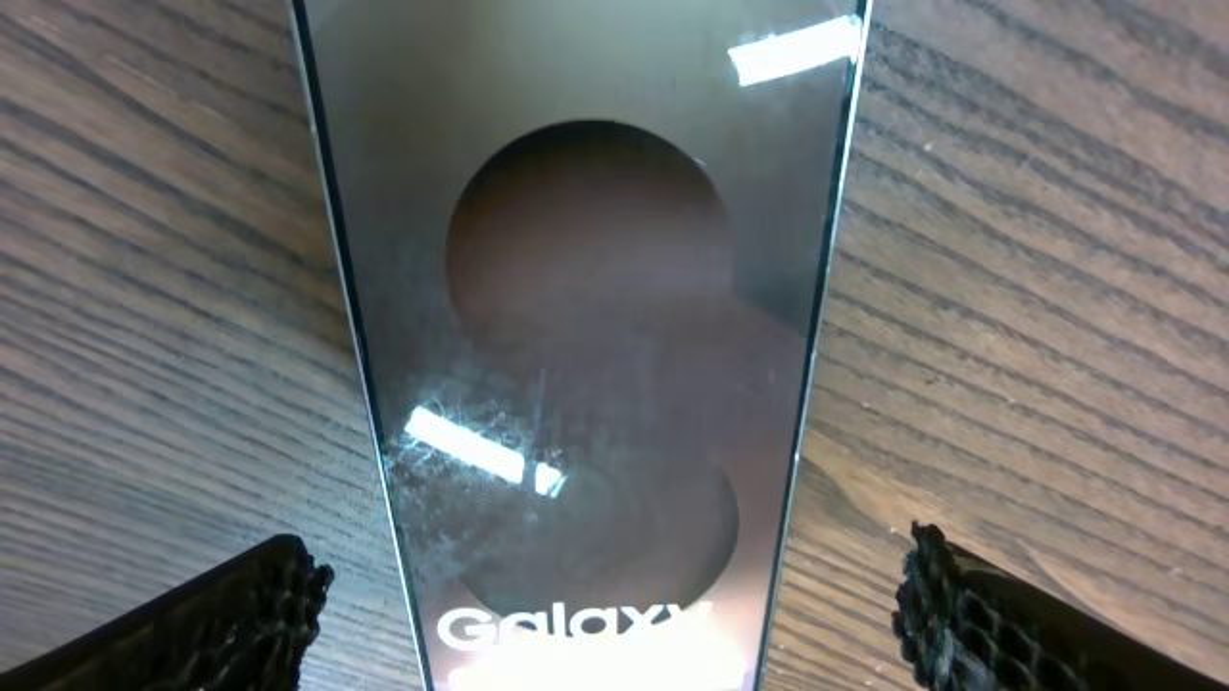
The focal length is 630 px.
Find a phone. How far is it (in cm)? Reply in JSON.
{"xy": [582, 150], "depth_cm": 9.4}
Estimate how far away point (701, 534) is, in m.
0.132
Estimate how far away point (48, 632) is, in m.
0.132
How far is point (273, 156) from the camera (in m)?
0.097
